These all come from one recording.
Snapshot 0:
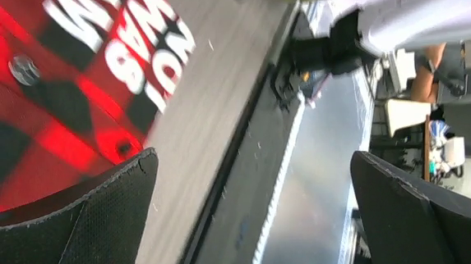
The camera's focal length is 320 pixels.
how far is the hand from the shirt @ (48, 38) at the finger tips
approximately 15.1 centimetres
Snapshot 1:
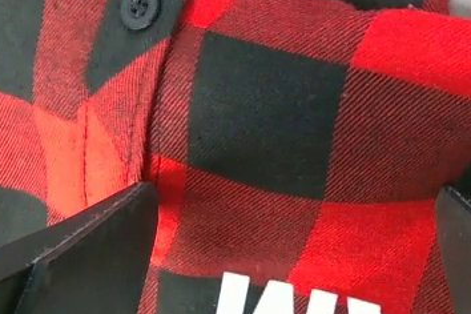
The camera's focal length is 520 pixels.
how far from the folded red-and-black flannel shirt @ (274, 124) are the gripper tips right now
approximately 2.6 centimetres
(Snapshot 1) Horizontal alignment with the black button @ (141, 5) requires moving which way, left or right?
left
